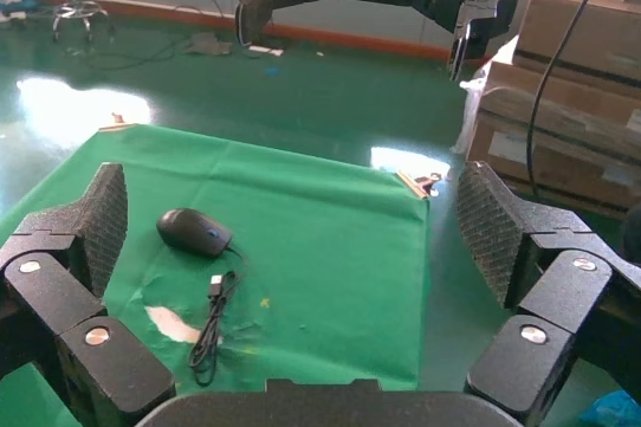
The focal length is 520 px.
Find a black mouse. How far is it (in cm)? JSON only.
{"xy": [192, 232], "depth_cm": 65.2}
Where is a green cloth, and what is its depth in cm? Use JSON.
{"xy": [324, 218], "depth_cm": 72.9}
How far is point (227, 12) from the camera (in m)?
3.028
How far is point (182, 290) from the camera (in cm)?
60.4
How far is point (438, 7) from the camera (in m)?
0.300
